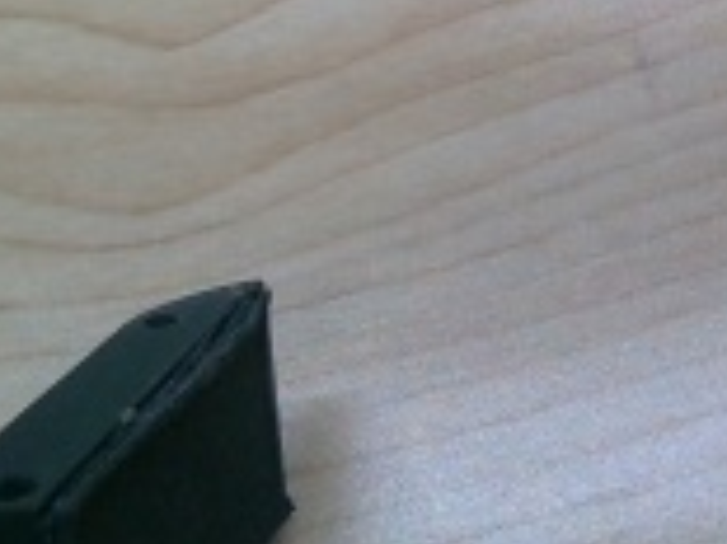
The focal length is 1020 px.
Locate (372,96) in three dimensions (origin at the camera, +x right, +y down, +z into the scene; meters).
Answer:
(0.002, -0.021, 0.128)

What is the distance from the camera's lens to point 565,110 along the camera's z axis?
0.122 m

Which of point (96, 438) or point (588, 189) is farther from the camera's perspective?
point (588, 189)

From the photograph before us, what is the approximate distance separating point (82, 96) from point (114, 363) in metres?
0.064

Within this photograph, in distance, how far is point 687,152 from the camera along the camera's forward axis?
115 mm

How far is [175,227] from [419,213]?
0.028 metres

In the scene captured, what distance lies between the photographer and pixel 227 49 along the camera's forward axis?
135 mm

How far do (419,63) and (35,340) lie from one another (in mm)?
54

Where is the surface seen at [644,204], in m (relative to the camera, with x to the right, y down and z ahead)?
(0.032, -0.008, 0.113)

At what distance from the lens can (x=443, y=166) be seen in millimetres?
121

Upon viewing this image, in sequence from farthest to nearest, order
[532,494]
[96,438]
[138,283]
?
[138,283] > [532,494] > [96,438]

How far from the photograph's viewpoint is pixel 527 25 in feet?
0.423

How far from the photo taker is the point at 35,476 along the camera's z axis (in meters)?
0.067

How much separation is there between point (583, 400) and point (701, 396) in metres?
0.012

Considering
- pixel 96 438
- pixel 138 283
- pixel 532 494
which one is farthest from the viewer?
pixel 138 283

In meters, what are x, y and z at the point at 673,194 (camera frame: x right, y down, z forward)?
(0.035, -0.009, 0.113)

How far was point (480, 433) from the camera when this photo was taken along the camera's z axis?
0.104 meters

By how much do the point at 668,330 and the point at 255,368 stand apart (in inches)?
1.76

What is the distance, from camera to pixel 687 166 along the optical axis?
114 millimetres

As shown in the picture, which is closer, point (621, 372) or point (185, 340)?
point (185, 340)

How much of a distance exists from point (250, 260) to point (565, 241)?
3.5 cm

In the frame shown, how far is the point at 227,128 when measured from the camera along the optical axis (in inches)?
5.08
